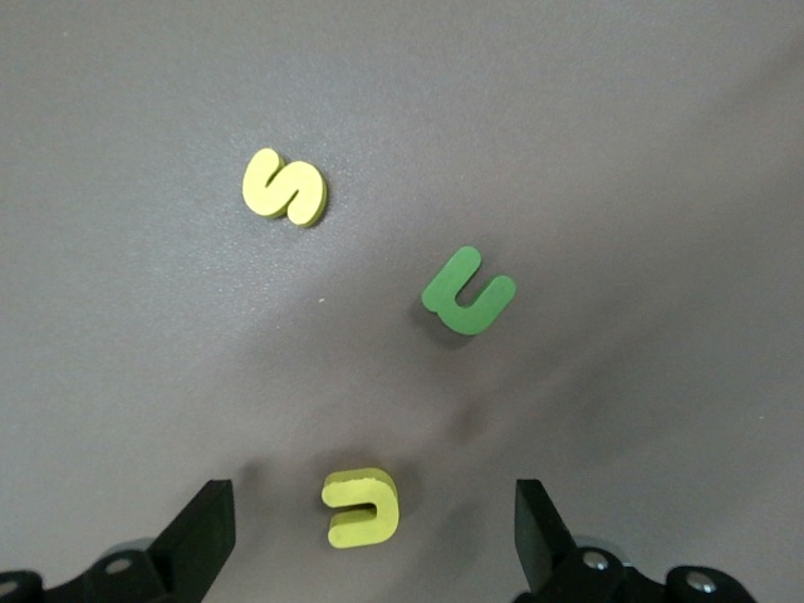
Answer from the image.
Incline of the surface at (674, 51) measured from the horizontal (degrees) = 0
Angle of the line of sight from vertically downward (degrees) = 4
